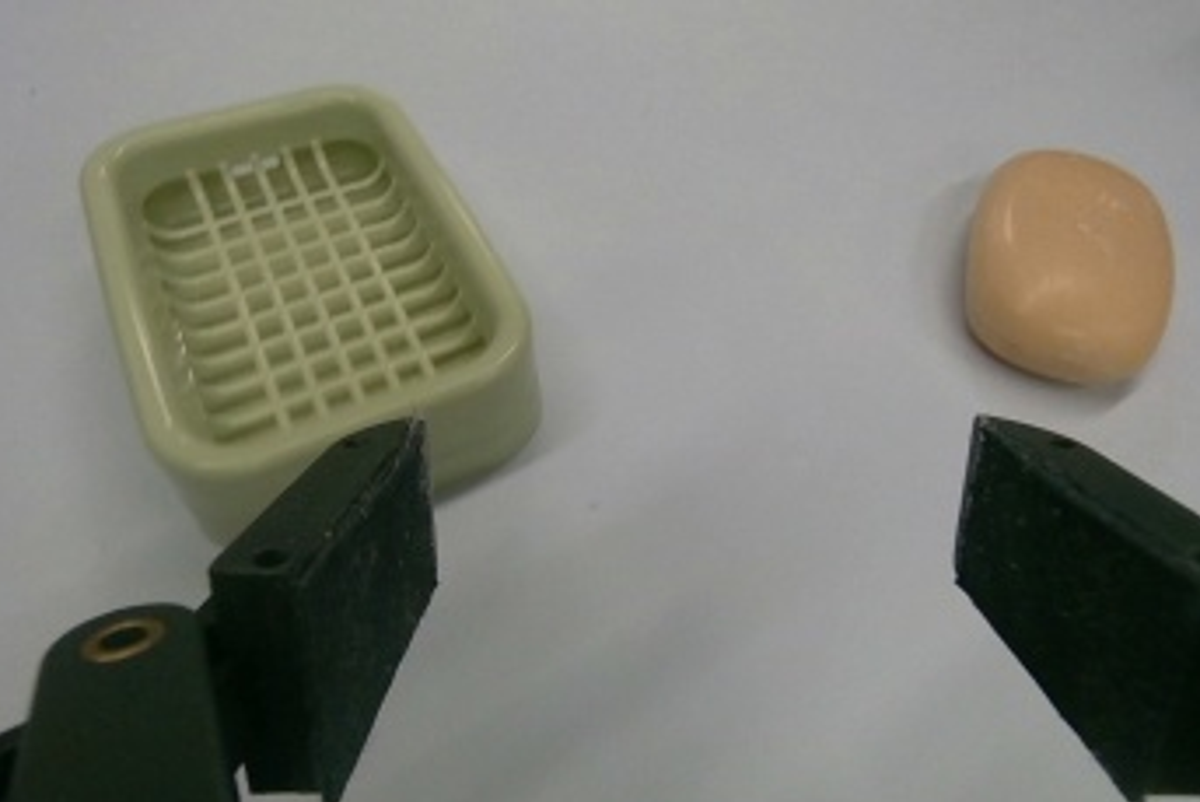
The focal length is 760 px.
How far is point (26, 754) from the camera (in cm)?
5.2
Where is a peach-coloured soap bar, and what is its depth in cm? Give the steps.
Position in the image: (1072, 236)
Endpoints: (971, 255), (1172, 280)
Size in pixels = √((1172 - 971)² + (280 - 255)²) = 203 px
Actual size ≈ 5.5 cm
Depth = focal length · actual size / size in pixels = 760 · 5.5 / 203 = 20.6 cm
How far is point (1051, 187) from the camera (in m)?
0.226
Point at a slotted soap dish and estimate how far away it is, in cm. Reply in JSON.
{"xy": [320, 313], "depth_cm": 19.0}
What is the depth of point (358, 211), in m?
0.213
